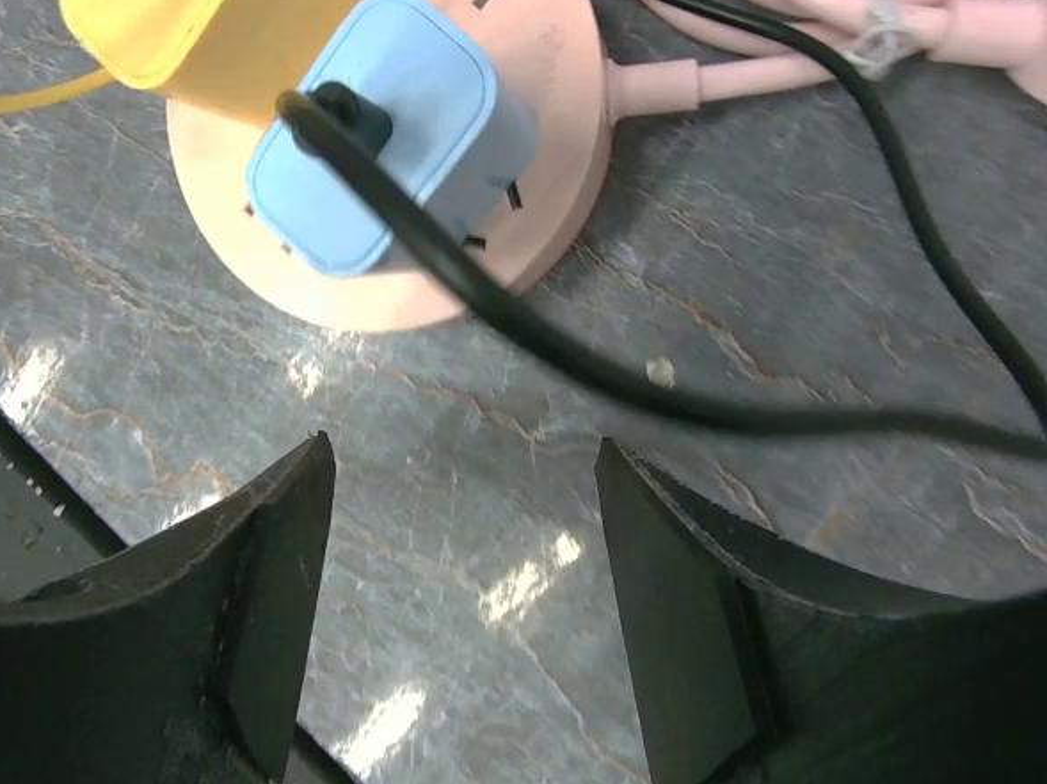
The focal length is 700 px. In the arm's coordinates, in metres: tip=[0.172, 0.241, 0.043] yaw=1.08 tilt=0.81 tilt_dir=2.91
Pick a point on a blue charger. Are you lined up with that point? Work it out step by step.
Blue charger: pixel (461, 144)
Spot straight below the gripper: (499, 429)
Error right in the image ≈ 0.011 m (as if seen from straight overhead; perspective puts the point's pixel left of the landing spot)
Error up in the image ≈ 0.056 m
Image right, in the arm's axes = (cos(yaw), sin(yaw)) = (cos(1.08), sin(1.08)) = (0.471, 0.882)
Image up, in the arm's axes = (-sin(yaw), cos(yaw)) = (-0.882, 0.471)
Move = error right · image right + error up · image up = 0.011 · (0.471, 0.882) + 0.056 · (-0.882, 0.471) = (-0.044, 0.036) m
Target = tip + move = (0.172, 0.241) + (-0.044, 0.036) = (0.128, 0.277) m
Distance to move = √((-0.044)² + 0.036²) = 0.057 m
Lined up (within 0.02 m)? 0.057 ≥ 0.02, so no
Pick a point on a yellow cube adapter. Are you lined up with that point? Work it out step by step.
Yellow cube adapter: pixel (215, 34)
Spot straight below the gripper: (499, 429)
Error right in the image ≈ -0.031 m
Error up in the image ≈ 0.077 m
Image right, in the arm's axes = (cos(yaw), sin(yaw)) = (cos(1.08), sin(1.08)) = (0.471, 0.882)
Image up, in the arm's axes = (-sin(yaw), cos(yaw)) = (-0.882, 0.471)
Move = error right · image right + error up · image up = -0.031 · (0.471, 0.882) + 0.077 · (-0.882, 0.471) = (-0.083, 0.009) m
Target = tip + move = (0.172, 0.241) + (-0.083, 0.009) = (0.089, 0.250) m
Distance to move = √((-0.083)² + 0.009²) = 0.083 m
Lined up (within 0.02 m)? 0.083 ≥ 0.02, so no
